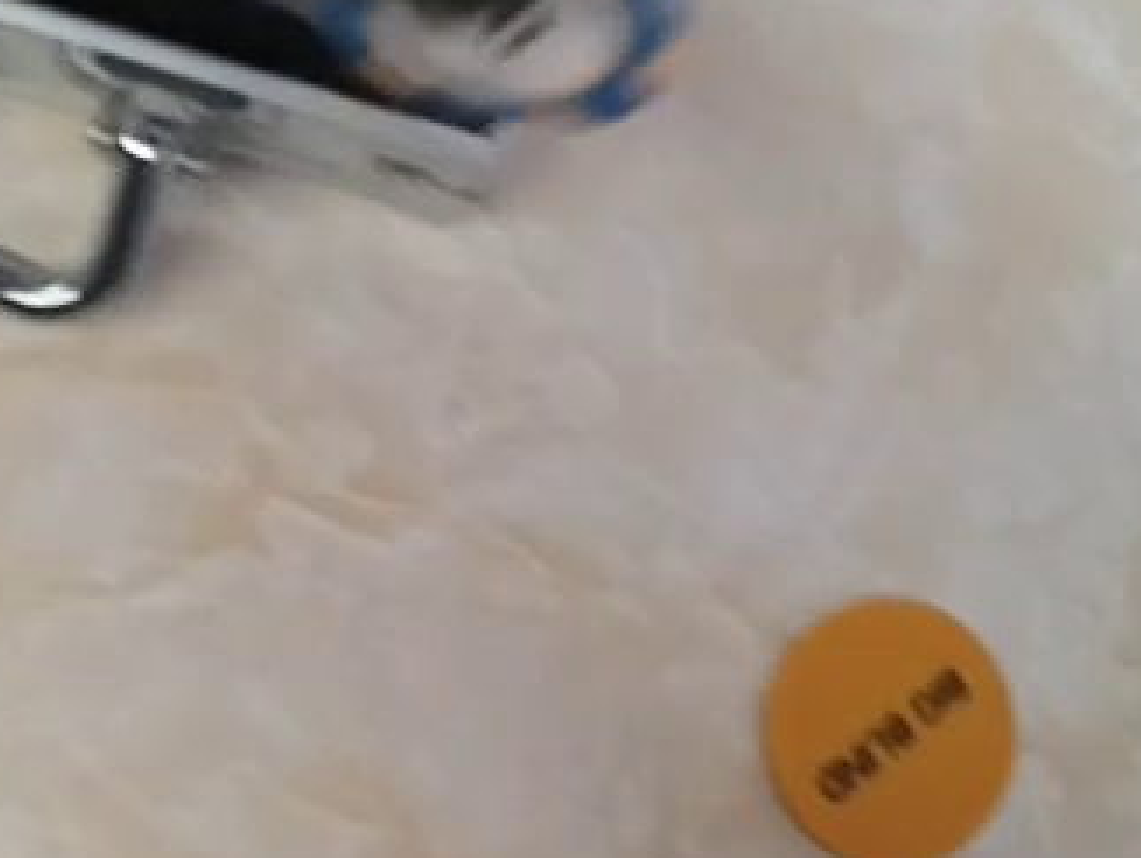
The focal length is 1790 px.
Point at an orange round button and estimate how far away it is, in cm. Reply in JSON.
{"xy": [890, 737], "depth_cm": 31.1}
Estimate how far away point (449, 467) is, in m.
0.306
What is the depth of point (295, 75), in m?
0.281
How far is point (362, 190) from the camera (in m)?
0.312
